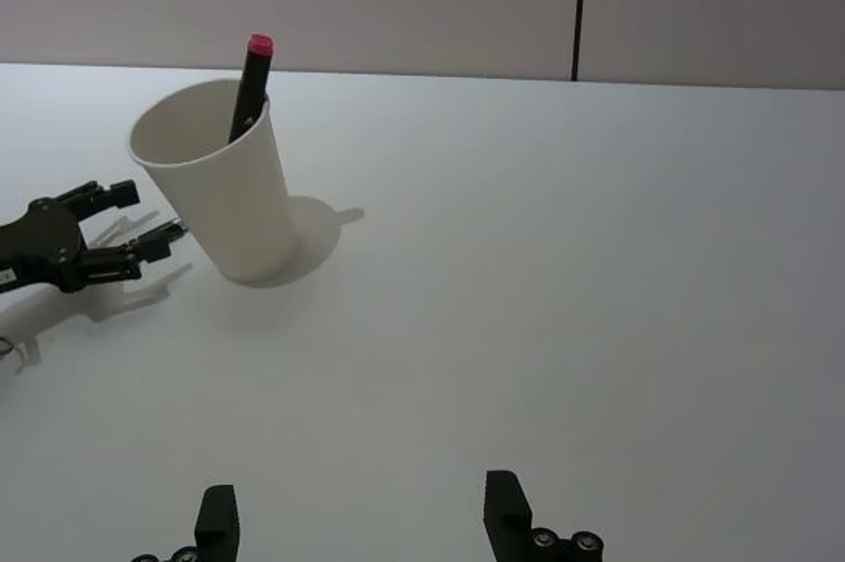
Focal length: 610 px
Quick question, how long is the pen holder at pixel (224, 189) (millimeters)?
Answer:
130
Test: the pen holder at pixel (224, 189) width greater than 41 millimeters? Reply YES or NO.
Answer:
YES
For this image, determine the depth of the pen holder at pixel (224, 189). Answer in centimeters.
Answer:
35.2
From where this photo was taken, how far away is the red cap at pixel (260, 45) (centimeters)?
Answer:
33.8
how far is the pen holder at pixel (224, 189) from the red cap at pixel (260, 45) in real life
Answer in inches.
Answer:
3.2
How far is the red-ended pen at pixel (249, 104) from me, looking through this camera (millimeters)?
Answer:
358
